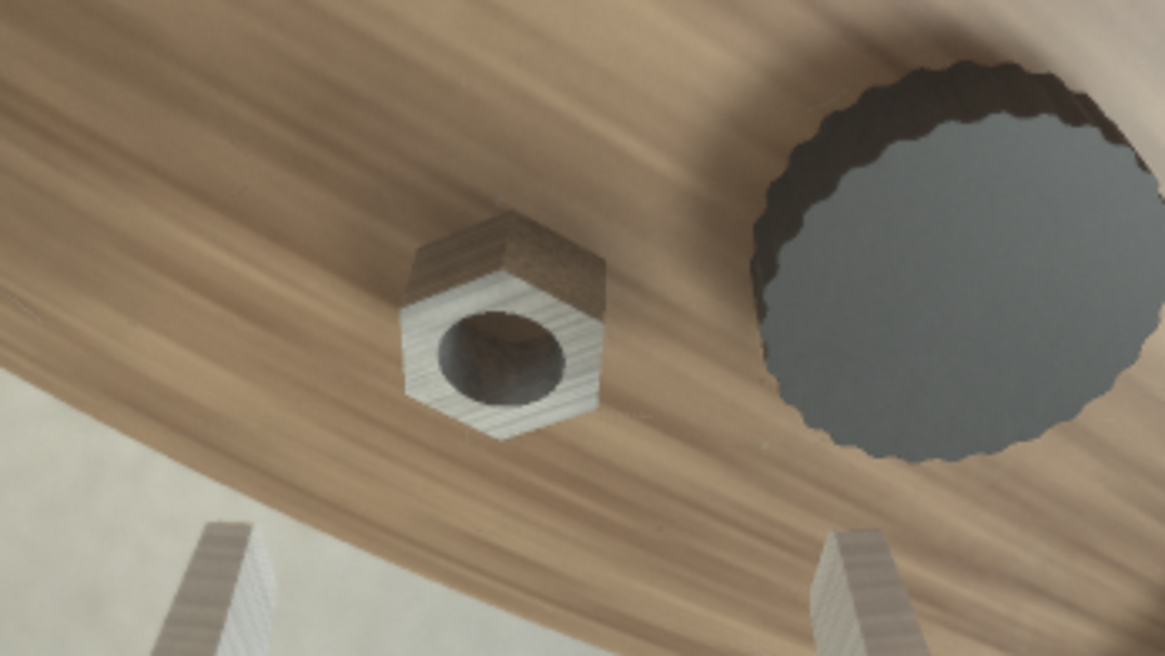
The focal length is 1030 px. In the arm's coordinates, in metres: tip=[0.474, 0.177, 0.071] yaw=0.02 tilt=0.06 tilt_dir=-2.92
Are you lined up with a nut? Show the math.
Nut: pixel (493, 366)
Going straight down, the gripper lands at: (556, 420)
Offset right in the picture ≈ -0.009 m
Offset up in the picture ≈ 0.002 m
Picture right, in the arm's axes = (cos(yaw), sin(yaw)) = (cos(0.02), sin(0.02)) = (1.000, 0.020)
Picture up, in the arm's axes = (-sin(yaw), cos(yaw)) = (-0.020, 1.000)
Move = offset right × picture right + offset up × picture up = -0.009 × (1.000, 0.020) + 0.002 × (-0.020, 1.000) = (-0.009, 0.002) m
Target = tip + move = (0.474, 0.177) + (-0.009, 0.002) = (0.465, 0.179) m
Length of the move = √((-0.009)² + 0.002²) = 0.009 m
Lined up (within 0.02 m)? 0.009 < 0.02, so yes
